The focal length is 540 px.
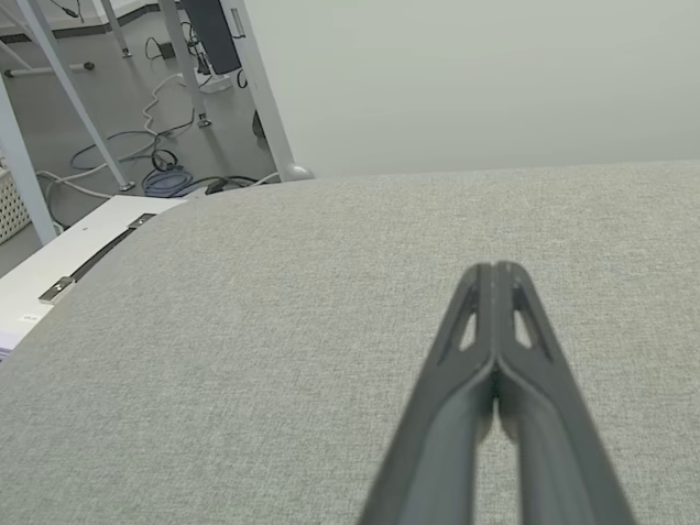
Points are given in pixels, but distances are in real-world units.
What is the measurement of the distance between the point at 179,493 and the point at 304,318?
0.373ft

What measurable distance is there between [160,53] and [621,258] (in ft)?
8.310

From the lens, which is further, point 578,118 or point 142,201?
point 142,201

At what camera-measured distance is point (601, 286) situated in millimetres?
296

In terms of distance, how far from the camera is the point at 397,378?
288mm

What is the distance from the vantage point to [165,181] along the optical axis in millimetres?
1439

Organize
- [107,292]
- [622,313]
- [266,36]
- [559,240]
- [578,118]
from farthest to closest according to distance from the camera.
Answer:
[266,36]
[578,118]
[107,292]
[559,240]
[622,313]

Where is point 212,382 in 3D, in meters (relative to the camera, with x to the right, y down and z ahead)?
(-0.074, 0.067, 0.326)

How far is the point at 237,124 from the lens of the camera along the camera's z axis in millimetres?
1703

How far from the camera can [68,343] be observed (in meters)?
0.403

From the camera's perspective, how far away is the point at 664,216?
0.336 metres

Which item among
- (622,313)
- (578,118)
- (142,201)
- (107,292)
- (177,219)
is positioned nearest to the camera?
(622,313)

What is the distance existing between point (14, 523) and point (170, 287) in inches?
6.62

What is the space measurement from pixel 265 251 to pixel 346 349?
0.436ft

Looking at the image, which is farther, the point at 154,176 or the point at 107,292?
the point at 154,176

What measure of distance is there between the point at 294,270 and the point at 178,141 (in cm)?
142.0

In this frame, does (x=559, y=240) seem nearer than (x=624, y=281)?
No

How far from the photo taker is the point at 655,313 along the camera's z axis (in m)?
0.270

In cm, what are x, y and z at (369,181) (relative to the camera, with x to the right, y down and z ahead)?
(1.9, -7.5, 49.5)

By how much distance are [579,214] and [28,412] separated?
36.7cm

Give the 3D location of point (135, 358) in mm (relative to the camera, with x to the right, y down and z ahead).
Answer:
(-127, 58, 365)

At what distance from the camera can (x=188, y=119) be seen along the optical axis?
1.807 metres

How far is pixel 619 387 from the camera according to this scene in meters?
0.243
